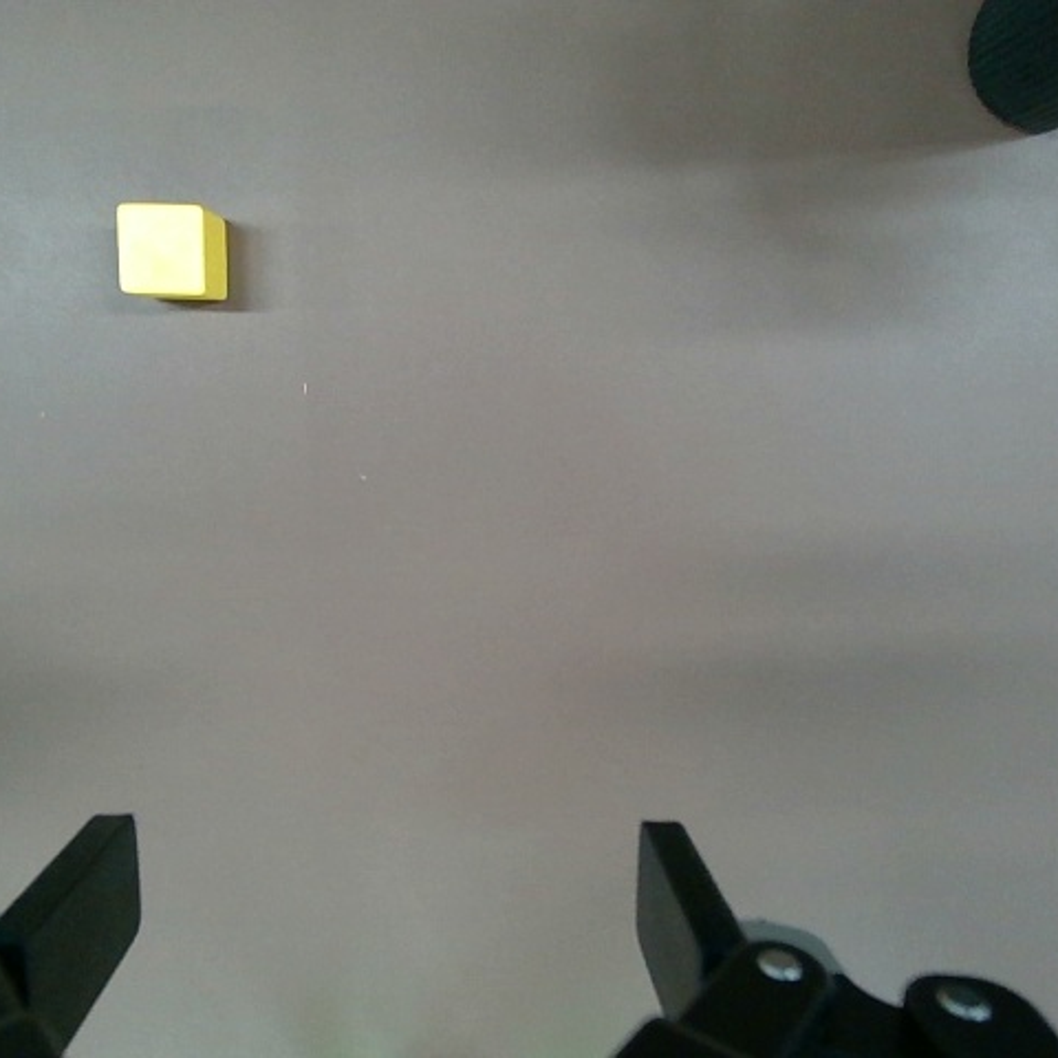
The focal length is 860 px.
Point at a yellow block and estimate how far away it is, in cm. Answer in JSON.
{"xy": [170, 241], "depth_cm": 48.4}
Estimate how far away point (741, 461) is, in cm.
55.1
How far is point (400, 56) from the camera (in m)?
0.508
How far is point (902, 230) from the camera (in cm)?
52.2
